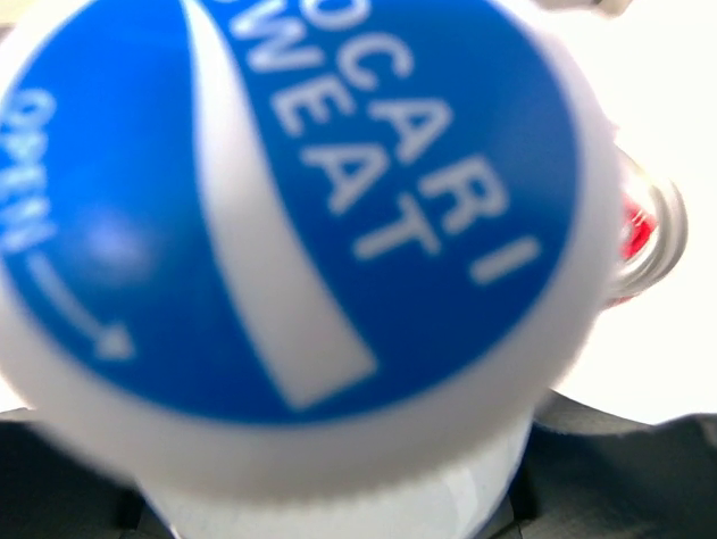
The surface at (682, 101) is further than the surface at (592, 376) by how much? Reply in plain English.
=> Close to 0.074m.
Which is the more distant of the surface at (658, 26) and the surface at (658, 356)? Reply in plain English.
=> The surface at (658, 26) is deeper.
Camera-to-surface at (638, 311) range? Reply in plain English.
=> The depth is 0.245m.
